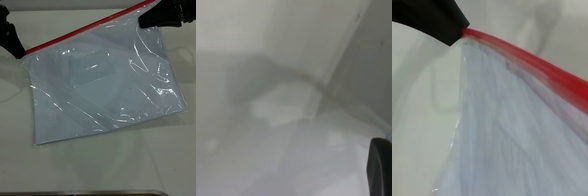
Prompt: Tell me the distance from the viewpoint to the surface at (432, 112).
Response: 45.5 centimeters

Prompt: the depth at the surface at (547, 46)?
Response: 37.4 centimeters

Prompt: Based on this photo, what's the distance between the surface at (466, 66) and the surface at (404, 27)?
Response: 18.2 centimeters

Prompt: How far from the camera would you say the surface at (466, 66) is?
Response: 43.6 centimeters

Prompt: Distance from camera to the surface at (422, 186) minus distance to the surface at (497, 195): what is it?
Response: 8.3 centimeters

